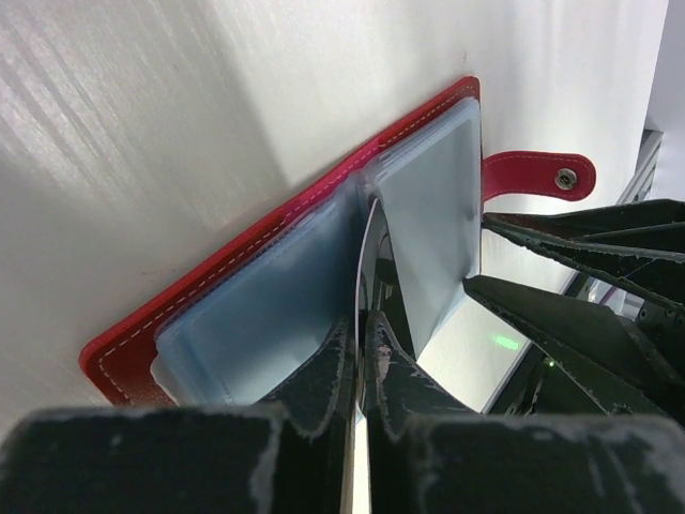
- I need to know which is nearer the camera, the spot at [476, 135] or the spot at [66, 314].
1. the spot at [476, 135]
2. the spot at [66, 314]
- 2.
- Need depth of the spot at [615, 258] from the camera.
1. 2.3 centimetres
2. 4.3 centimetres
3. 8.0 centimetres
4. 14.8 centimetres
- 4.
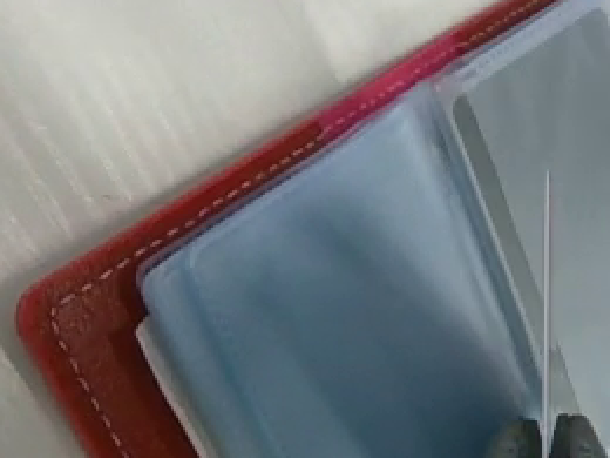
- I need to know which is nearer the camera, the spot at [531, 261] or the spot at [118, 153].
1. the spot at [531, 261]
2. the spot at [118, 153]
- 2.
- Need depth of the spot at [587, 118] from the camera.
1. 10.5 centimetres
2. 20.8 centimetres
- 2.
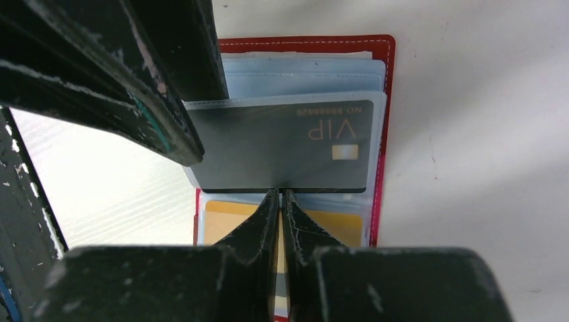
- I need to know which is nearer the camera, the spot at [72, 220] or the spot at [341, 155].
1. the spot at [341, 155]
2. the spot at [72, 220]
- 1.
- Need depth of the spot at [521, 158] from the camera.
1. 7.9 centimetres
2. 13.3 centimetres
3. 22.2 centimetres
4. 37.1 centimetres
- 2.
